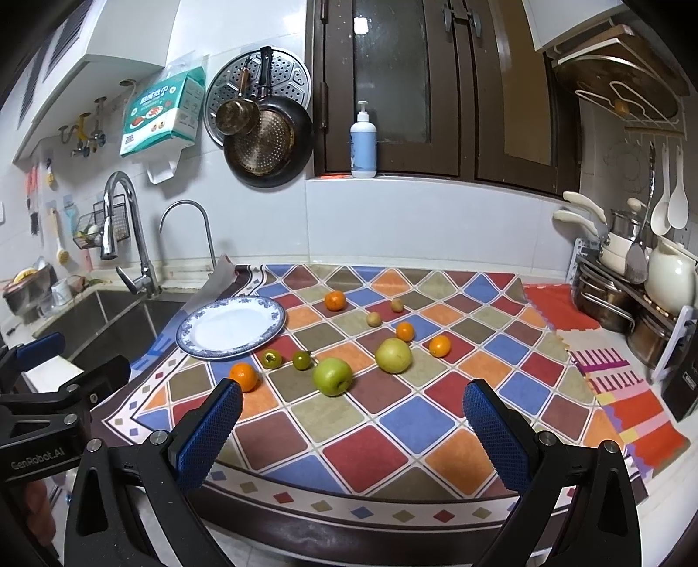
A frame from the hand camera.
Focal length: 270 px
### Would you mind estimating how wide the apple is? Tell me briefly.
5.0cm wide.

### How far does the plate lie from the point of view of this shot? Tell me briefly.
The depth is 41.0cm.

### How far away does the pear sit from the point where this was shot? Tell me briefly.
Maybe 35.4cm.

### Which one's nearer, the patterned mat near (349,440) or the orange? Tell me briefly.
The patterned mat is the nearer one.

